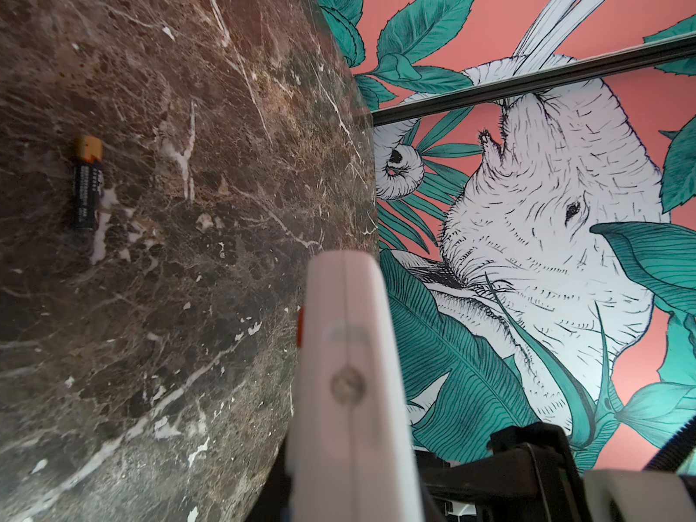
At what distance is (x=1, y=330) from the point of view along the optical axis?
0.115 meters

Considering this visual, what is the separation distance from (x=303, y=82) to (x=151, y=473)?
1.370 feet

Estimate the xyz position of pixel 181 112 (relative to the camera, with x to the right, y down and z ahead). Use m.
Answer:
(-0.119, -0.098, 0.202)

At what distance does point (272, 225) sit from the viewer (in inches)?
12.06

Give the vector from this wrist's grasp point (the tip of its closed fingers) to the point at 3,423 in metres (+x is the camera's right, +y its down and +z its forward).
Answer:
(-0.134, 0.013, 0.019)

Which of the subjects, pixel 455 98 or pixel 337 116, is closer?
pixel 337 116

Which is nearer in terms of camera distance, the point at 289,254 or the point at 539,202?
the point at 289,254

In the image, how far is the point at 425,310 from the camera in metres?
0.827

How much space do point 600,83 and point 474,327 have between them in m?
0.641

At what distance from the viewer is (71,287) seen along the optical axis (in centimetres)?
13.8

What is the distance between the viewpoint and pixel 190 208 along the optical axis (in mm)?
206

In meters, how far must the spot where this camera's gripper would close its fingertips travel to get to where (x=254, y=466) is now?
0.219

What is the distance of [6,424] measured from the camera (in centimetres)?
11.6

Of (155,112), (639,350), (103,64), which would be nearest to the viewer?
(103,64)

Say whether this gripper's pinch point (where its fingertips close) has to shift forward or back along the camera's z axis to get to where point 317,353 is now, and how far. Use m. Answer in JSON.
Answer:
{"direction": "back", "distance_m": 0.030}

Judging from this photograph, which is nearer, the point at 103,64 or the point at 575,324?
the point at 103,64

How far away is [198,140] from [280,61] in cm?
18.9

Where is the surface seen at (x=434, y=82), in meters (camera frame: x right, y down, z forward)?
(0.222, -0.433, 0.752)

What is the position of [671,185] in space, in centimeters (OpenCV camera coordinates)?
(72.1, -15.8, 66.8)

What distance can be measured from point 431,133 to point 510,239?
1.151 ft

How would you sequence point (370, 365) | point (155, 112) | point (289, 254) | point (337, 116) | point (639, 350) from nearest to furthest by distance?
1. point (370, 365)
2. point (155, 112)
3. point (289, 254)
4. point (337, 116)
5. point (639, 350)

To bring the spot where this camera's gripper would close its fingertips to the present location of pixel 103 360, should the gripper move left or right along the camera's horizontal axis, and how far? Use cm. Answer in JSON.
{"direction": "left", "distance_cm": 12.3}

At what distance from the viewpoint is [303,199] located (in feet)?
1.244

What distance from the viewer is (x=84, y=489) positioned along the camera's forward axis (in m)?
0.140

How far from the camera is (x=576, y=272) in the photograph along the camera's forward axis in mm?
720

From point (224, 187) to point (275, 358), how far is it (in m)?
0.163

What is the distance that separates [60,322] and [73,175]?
66 millimetres
